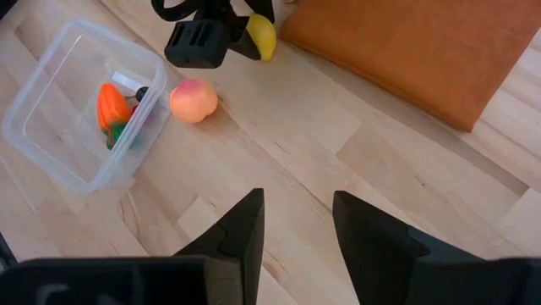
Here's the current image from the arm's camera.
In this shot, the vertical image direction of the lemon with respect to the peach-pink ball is up.
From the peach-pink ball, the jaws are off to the right as seen in the photo.
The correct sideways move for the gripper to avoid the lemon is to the right.
